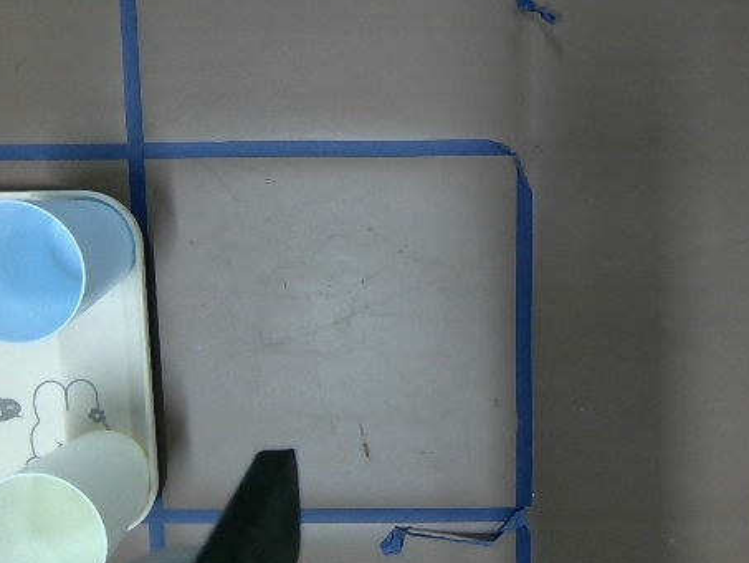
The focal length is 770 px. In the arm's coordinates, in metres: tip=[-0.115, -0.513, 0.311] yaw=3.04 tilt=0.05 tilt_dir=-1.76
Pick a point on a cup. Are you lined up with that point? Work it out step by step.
Cup: at (52, 520)
Where the gripper would land: (502, 247)
Offset right in the picture ≈ -0.281 m
Offset up in the picture ≈ -0.161 m
Picture right, in the arm's axes = (cos(yaw), sin(yaw)) = (cos(3.04), sin(3.04)) = (-0.995, 0.101)
Picture up, in the arm's axes = (-sin(yaw), cos(yaw)) = (-0.101, -0.995)
Move = offset right × picture right + offset up × picture up = -0.281 × (-0.995, 0.101) + (-0.161) × (-0.101, -0.995) = (0.296, 0.132) m
Target = tip + move = (-0.115, -0.513) + (0.296, 0.132) = (0.181, -0.381) m
Distance to move = √(0.296² + 0.132²) = 0.324 m
Lined up (within 0.02 m)? 0.324 ≥ 0.02, so no
